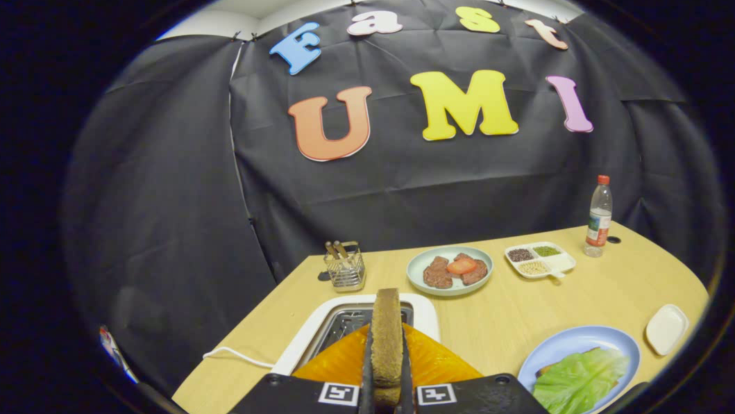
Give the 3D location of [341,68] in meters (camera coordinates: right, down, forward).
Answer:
(-0.127, -0.636, 0.719)

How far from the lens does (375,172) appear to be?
776 mm

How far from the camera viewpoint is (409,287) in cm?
47.5

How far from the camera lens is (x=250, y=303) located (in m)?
0.743

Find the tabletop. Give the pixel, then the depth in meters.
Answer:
(500, 313), 0.299 meters

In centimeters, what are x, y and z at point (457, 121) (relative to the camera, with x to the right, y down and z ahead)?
(30.1, -35.0, 68.4)

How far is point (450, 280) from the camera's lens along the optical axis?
43.8 cm

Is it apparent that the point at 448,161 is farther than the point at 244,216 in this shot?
No

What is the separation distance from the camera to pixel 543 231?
66.7cm

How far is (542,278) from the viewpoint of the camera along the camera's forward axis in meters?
0.346

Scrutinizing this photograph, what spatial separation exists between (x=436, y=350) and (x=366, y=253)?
67.3cm

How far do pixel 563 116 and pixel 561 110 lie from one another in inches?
1.13

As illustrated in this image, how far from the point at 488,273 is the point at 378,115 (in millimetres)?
669

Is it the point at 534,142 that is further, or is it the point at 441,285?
the point at 534,142

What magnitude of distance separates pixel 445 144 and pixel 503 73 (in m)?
0.445

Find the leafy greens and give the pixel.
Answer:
(577,383)

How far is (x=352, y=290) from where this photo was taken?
0.492 m

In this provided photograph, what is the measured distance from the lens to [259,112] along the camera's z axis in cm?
76.9
